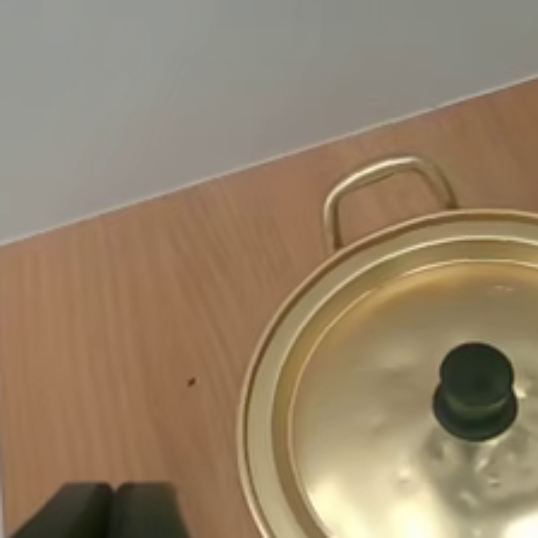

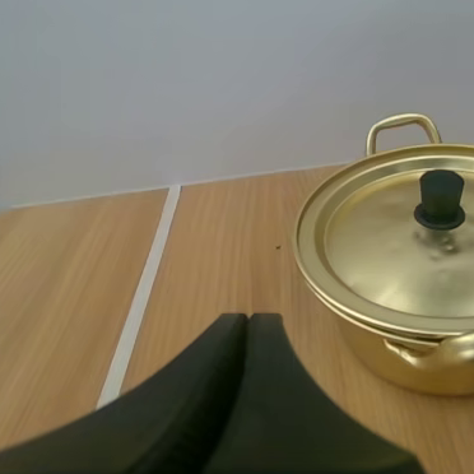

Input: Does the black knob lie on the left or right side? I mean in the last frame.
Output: Right
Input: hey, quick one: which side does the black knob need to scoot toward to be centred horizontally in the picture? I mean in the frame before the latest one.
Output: Left
